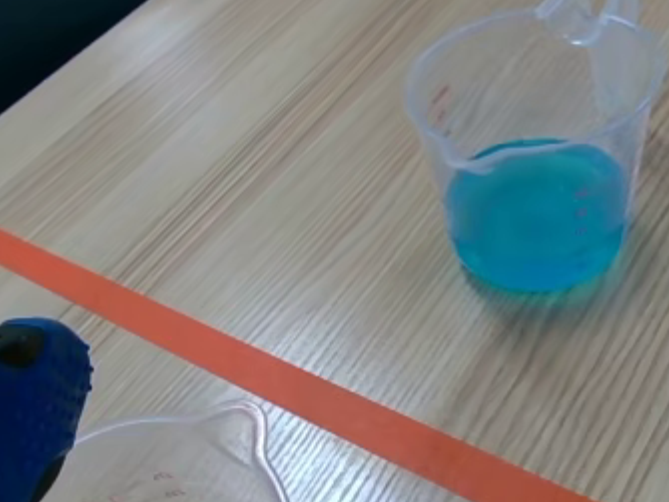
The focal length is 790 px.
The blue-liquid cup — how long is it?
Answer: 111 millimetres
In this image, is the blue-liquid cup narrower than 100 millimetres?
Answer: yes
What distance separates the blue-liquid cup from the camera?
Answer: 345 millimetres
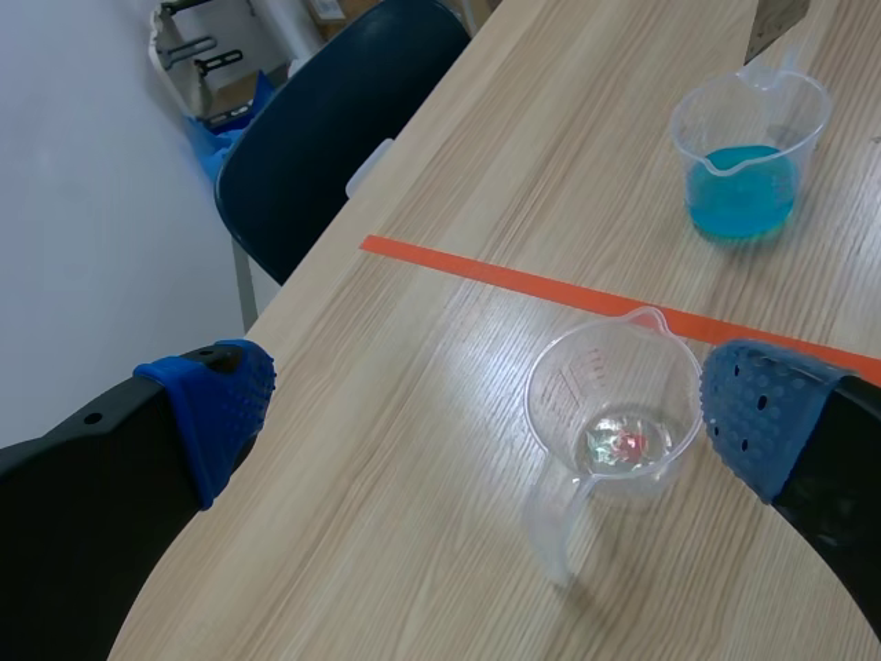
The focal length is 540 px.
What distance separates the thin orange-red strip from the camera?
Answer: 380 millimetres
